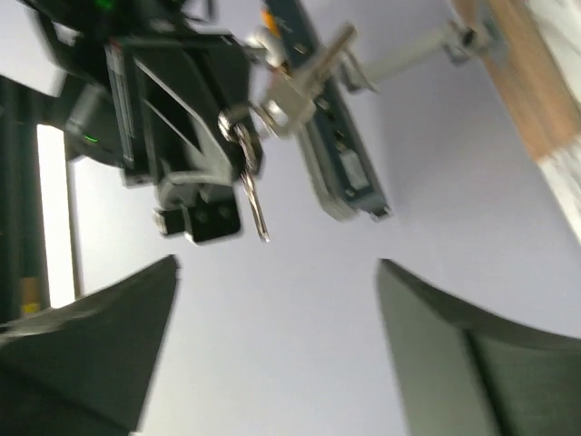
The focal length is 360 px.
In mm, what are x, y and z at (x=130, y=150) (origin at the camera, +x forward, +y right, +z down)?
(217, -100, -44)

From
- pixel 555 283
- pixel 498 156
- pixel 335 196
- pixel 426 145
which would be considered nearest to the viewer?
pixel 335 196

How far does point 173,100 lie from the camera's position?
19.2 cm

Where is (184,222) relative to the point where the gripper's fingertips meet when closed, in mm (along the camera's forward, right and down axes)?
(120, -76, -19)

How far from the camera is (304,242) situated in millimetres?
811

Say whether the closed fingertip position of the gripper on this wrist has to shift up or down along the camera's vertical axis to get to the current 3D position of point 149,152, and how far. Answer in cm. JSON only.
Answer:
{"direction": "up", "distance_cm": 6.2}

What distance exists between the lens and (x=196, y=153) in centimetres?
20.3

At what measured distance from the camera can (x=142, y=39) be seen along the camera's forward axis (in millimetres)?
180

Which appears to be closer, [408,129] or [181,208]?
[181,208]

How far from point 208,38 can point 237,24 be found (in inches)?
31.92

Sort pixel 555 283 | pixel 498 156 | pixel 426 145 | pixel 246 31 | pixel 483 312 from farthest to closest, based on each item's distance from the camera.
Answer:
pixel 246 31, pixel 426 145, pixel 498 156, pixel 555 283, pixel 483 312

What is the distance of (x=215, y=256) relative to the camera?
0.862 meters

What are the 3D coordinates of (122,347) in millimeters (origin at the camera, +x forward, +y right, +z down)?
(100, -48, 35)

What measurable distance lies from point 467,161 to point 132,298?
75.7 cm

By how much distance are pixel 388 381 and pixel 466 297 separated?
22.6 cm

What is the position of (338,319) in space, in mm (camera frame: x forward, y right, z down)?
(760, 97, 207)

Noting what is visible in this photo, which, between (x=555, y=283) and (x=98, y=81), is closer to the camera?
(x=98, y=81)

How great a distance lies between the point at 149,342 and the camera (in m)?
0.119

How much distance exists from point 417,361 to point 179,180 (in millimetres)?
167

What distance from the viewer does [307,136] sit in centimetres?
56.7

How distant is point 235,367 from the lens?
2.659 feet

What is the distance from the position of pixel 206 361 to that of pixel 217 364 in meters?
0.031

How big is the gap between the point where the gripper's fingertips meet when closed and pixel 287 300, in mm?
670

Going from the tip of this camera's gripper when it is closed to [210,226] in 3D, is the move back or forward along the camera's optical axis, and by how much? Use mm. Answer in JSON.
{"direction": "forward", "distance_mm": 119}

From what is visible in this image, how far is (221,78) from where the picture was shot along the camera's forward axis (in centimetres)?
18.9

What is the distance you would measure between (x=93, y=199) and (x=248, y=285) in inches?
18.04
